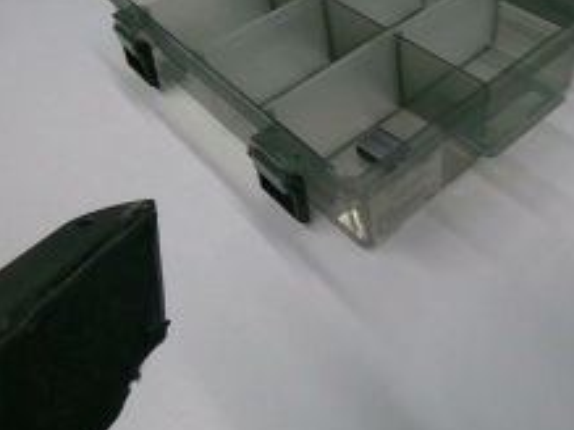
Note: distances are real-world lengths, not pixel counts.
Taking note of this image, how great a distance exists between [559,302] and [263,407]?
0.100 metres

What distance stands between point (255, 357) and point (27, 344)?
0.433 feet

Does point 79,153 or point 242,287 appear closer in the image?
point 242,287

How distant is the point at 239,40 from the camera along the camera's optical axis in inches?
9.34

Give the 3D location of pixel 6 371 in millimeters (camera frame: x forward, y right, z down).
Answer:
(63, -27, 15)

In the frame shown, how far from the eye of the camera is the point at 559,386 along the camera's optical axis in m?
0.161

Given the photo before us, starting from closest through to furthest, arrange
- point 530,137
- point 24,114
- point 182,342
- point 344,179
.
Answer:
1. point 344,179
2. point 182,342
3. point 530,137
4. point 24,114

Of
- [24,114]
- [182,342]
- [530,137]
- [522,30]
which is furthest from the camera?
[24,114]

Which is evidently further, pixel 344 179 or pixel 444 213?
pixel 444 213

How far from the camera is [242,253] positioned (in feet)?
0.718

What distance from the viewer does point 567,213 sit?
0.647 feet

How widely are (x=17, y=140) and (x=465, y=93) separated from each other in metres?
0.210

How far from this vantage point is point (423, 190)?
0.666ft

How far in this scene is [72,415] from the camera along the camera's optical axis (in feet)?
0.238

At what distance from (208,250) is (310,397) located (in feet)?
0.234

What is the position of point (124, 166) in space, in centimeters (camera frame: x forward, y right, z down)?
(26.3, -6.9, -2.2)

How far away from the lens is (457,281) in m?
0.191

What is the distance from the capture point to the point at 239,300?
0.679 feet

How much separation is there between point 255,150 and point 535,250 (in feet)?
0.349

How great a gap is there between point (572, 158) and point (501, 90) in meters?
0.049

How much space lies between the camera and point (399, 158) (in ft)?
0.586

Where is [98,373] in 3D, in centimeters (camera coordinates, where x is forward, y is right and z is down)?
(7.7, -2.3, 2.0)
